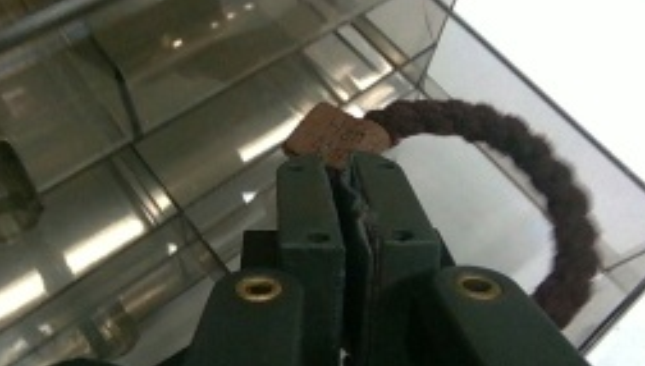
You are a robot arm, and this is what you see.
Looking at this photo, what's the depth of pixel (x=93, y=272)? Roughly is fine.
6 inches
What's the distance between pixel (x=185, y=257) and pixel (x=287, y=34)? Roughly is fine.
3 inches
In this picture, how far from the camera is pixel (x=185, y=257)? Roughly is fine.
6 inches
